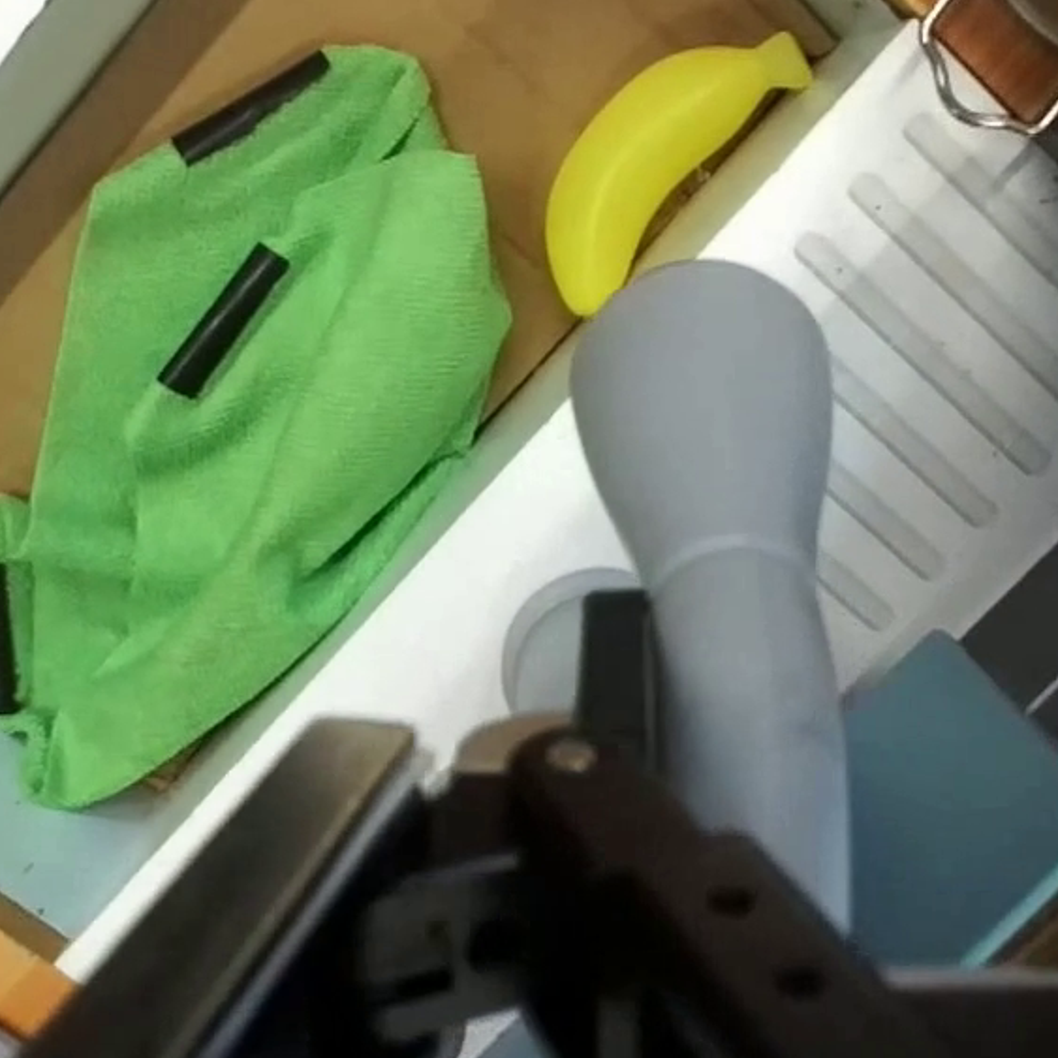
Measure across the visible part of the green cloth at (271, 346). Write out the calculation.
Physical size ≈ 23.6 cm
Edges: (116, 791), (375, 50)
Size in pixels = √((375 - 116)² + (791 - 50)²) = 785 px
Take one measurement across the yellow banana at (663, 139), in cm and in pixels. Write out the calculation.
Physical size ≈ 8.4 cm
Edges: (549, 264), (748, 49)
Size in pixels = √((748 - 549)² + (264 - 49)²) = 293 px
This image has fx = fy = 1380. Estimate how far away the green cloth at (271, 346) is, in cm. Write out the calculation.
Depth = focal length × physical size / size in pixels = 1380 × 23.6 / 785 = 41.5 cm
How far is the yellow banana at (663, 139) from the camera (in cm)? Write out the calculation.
Depth = focal length × physical size / size in pixels = 1380 × 8.4 / 293 = 39.6 cm
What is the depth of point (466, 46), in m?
0.401
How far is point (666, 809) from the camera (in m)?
0.106
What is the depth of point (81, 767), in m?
0.423
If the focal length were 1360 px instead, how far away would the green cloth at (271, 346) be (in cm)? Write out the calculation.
Depth = focal length × physical size / size in pixels = 1360 × 23.6 / 785 = 40.9 cm
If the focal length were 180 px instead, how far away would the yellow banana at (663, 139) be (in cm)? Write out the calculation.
Depth = focal length × physical size / size in pixels = 180 × 8.4 / 293 = 5.2 cm
